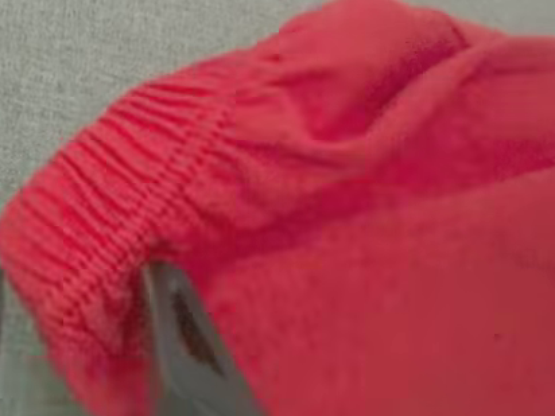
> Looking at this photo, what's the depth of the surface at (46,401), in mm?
113 mm
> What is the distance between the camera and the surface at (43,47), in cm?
16.5 cm
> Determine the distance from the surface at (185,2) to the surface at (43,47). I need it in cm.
5.4 cm
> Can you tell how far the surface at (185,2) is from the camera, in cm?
20.4 cm
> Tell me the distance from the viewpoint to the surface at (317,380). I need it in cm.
12.7 cm
